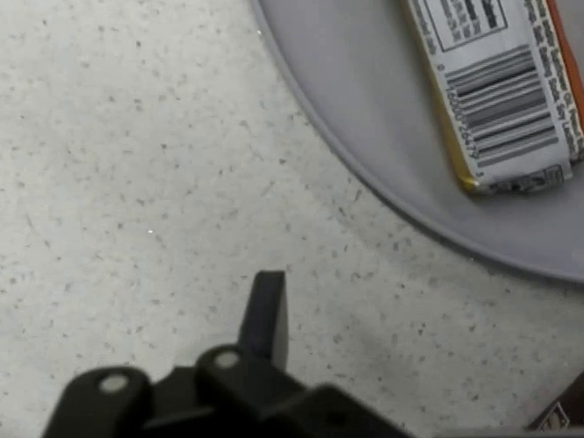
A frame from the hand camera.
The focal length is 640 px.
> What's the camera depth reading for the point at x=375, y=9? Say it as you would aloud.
twenty-one centimetres
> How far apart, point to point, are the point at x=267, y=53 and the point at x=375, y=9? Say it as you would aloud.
four centimetres
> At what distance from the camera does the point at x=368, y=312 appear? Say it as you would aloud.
twenty-five centimetres
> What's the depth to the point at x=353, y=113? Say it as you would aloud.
twenty-one centimetres
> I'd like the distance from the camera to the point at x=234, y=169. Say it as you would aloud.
twenty-four centimetres
